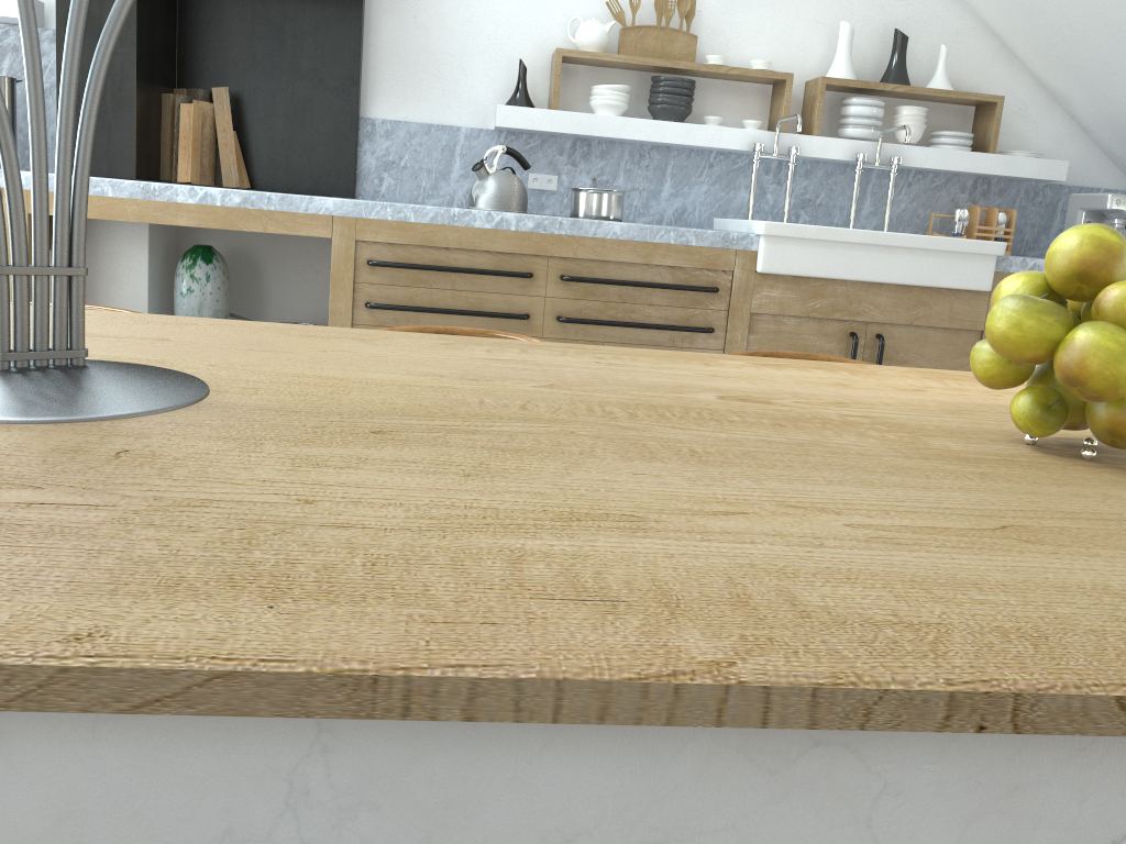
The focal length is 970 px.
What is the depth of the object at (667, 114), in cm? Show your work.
Edge pixels: (647, 110), (690, 113)
Real span ~ 19.9 cm
Span in the image = sqrt((690 - 647)**2 + (113 - 110)**2) = 43 px
Distance from the camera = focal length * real span / span in the image = 970 * 19.9 / 43 = 448.9 cm
